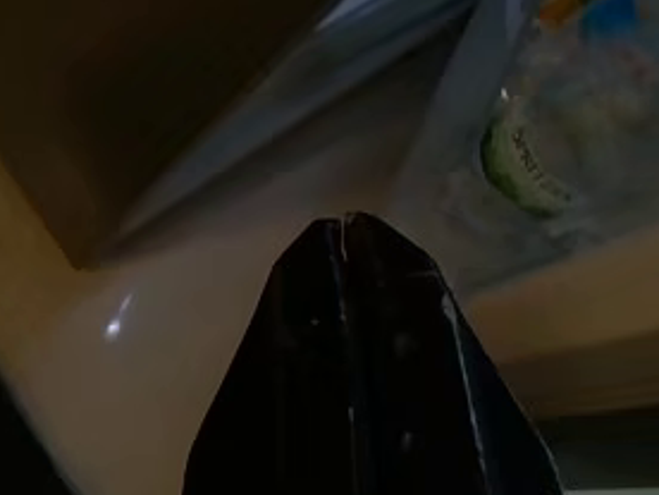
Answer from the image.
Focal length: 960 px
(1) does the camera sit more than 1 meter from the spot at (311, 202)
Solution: No
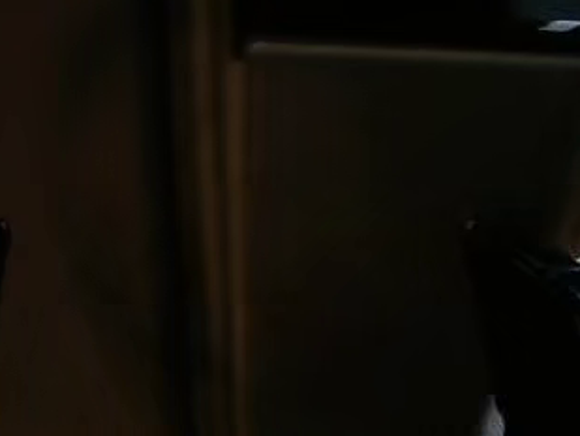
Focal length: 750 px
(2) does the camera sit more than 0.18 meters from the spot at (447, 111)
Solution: No
